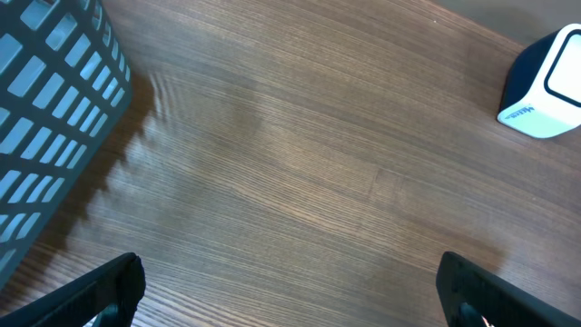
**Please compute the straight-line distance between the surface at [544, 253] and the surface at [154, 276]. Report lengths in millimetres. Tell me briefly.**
Approximately 502 millimeters.

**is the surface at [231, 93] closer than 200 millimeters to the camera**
No.

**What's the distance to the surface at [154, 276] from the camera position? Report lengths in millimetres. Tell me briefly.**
Around 320 millimeters.

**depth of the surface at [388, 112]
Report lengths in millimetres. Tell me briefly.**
Roughly 400 millimeters.

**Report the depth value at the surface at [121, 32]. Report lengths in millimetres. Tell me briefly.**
About 362 millimeters from the camera.

